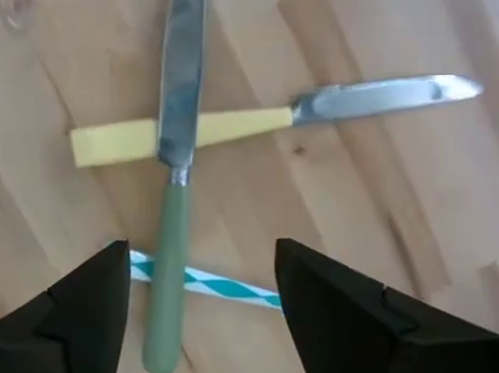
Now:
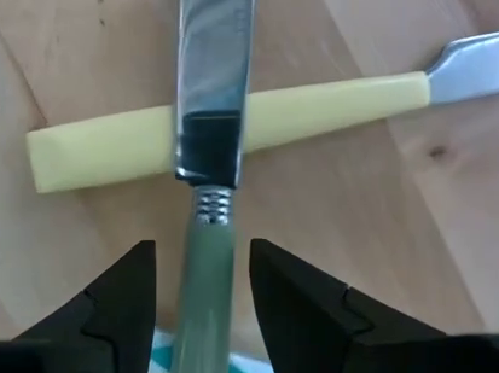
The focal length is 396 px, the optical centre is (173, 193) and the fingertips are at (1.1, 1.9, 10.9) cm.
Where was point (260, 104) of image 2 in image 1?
[205, 120]
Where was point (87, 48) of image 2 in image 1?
[101, 80]
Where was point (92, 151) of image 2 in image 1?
[110, 142]
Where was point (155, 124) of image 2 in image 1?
[145, 130]
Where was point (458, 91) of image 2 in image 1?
[307, 118]
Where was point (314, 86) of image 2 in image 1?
[233, 111]
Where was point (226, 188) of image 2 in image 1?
[186, 169]
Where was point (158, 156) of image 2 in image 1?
[147, 148]
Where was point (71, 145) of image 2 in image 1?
[97, 140]
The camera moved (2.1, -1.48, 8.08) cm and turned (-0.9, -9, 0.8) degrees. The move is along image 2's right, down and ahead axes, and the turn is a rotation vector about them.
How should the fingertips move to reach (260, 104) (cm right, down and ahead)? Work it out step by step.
In image 1: (205, 120)
Lens distortion: small
With the camera's turn undone = (205, 120) rotated by (0.9, 9, -0.8) degrees = (268, 111)
Parallax in x = 268 - 260 = 8 px, too small to triangulate
Depth by eye ≈ 10.4 cm
Right of the camera = (x - centre x) × depth / focal length = (260 - 173) × 10.4 / 396 = 2.3 cm
Down from the camera = (y - centre y) × depth / focal length = (104 - 193) × 10.4 / 396 = -2.3 cm
From the fingertips = (right, down, depth) - fingertips = (2.3, -2.3, 10.4) - (1.1, 1.9, 10.9) = (1.2, -4.2, -0.5) cm
Between the fingers? no
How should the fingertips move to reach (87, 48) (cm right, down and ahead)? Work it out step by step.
In image 1: (101, 80)
Lens distortion: small
With the camera's turn undone = (101, 80) rotated by (0.9, 9, -0.8) degrees = (162, 76)
Parallax in x = 162 - 87 = 75 px
Pixels from centre = 162 - 173 = -11 px
Depth = (focal length × move right - pixels from centre × move ahead) / parallax = (396 × 2.1 - (-11) × 8.08) / 75 = (831.6 - (-88.88)) / 75 = 920.48 / 75 = 12.3 cm
Right of the camera = (x - centre x) × depth / focal length = (87 - 173) × 12.3 / 396 = -2.7 cm
Down from the camera = (y - centre y) × depth / focal length = (48 - 193) × 12.3 / 396 = -4.5 cm
From the fingertips = (right, down, depth) - fingertips = (-2.7, -4.5, 12.3) - (1.1, 1.9, 10.9) = (-3.8, -6.4, 1.4) cm
Between the fingers? no
